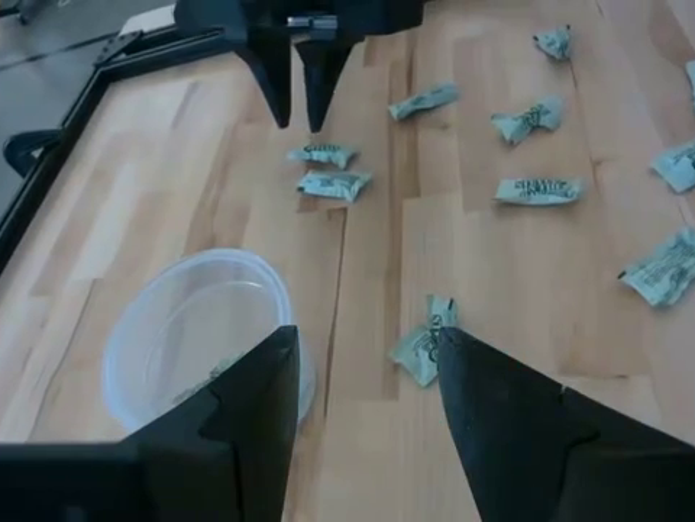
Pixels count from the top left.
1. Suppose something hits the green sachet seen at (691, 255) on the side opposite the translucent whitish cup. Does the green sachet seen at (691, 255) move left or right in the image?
left
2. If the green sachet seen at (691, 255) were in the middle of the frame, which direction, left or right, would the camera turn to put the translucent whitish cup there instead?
left
